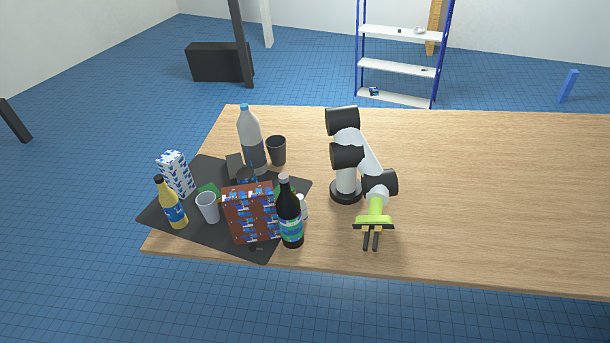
Can you estimate how far the box located at [250, 211] is from the cup located at [276, 152]? Answer: 1.3 ft
Length of the straight line joining the spot at pixel [233, 175] and the spot at pixel [257, 158]? Answer: 0.4 ft
How far from the camera would you say the cup located at [276, 152] is? Answer: 4.7 ft
what depth is the spot at pixel [173, 271] at Answer: 6.5 ft
What depth would a depth sensor at the camera report for the spot at pixel [271, 317]? Answer: 5.7 ft
